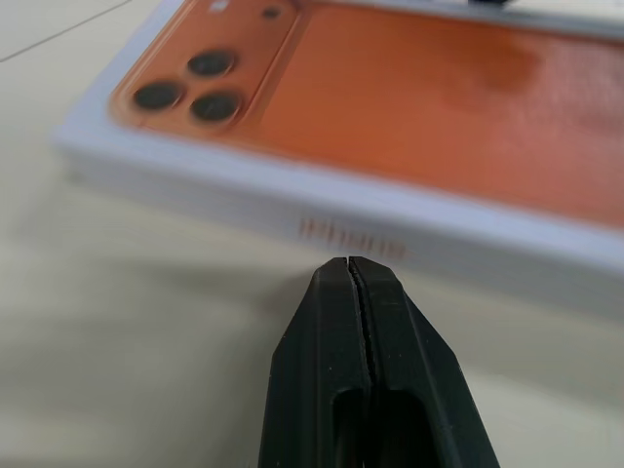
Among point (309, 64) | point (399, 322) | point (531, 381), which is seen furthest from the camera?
point (309, 64)

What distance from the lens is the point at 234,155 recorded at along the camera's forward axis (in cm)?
9.4

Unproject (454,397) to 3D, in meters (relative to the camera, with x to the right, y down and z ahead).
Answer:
(0.022, 0.024, 0.058)

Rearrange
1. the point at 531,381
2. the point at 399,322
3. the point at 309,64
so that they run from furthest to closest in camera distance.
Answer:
1. the point at 309,64
2. the point at 531,381
3. the point at 399,322

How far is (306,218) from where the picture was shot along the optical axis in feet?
0.312

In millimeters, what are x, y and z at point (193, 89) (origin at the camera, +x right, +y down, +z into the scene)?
(-33, -41, 107)

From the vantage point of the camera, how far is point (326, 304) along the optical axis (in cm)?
6.9

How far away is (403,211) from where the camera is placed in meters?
0.086

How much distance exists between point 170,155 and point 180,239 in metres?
0.026

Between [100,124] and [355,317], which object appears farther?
[100,124]

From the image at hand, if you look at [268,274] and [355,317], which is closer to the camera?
[355,317]

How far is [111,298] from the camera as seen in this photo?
0.098m

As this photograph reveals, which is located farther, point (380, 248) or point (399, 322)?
point (380, 248)

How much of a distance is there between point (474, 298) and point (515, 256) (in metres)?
0.015

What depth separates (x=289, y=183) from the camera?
0.090 metres

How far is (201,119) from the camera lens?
0.331ft

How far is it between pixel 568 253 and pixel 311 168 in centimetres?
6.0

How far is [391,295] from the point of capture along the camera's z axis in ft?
0.235

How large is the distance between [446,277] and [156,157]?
0.251ft

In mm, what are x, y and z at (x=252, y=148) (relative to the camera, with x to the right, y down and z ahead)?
(-15, -22, 95)

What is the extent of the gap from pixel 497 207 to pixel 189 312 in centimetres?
7.8

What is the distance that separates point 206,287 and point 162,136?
0.040 meters

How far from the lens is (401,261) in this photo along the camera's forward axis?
9.5 centimetres
